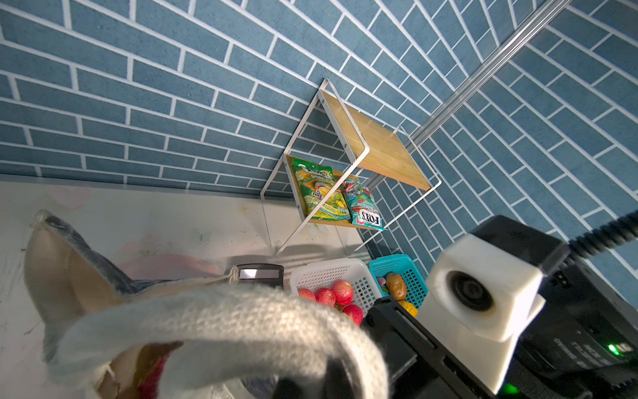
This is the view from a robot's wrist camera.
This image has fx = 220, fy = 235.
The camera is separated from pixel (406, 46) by 49.4 centimetres.
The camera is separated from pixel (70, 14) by 28.2 centimetres.
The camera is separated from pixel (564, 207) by 53.1 centimetres.
